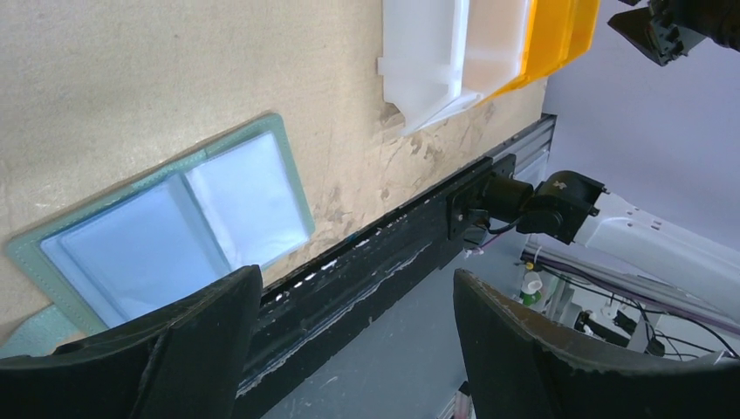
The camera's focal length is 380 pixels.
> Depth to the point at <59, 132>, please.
around 171 mm
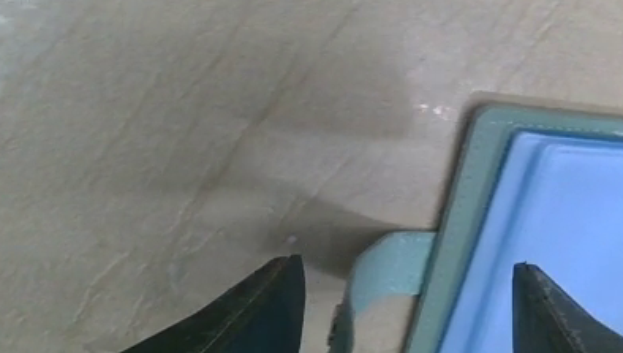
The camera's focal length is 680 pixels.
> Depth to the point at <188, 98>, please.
around 158 mm
